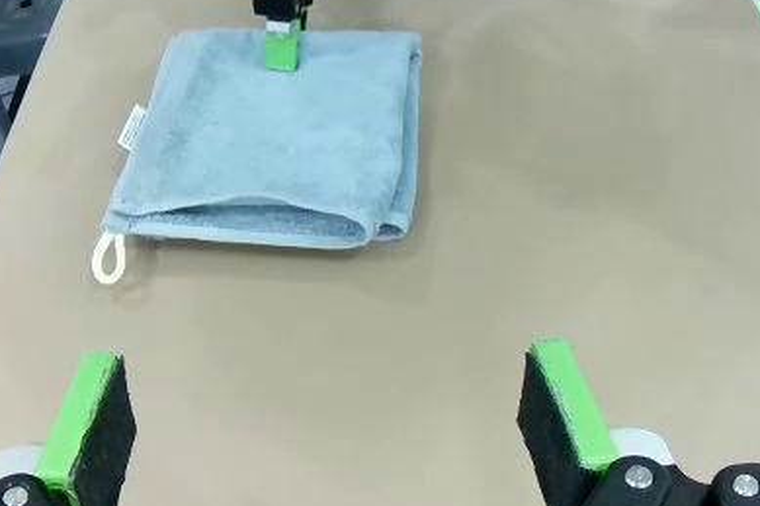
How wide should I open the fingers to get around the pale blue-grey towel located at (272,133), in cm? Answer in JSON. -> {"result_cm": 18.7}
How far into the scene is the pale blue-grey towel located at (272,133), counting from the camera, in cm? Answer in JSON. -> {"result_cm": 45.8}
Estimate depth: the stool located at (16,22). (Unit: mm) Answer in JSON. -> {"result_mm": 1346}
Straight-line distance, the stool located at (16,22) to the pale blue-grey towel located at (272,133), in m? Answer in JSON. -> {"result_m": 1.111}
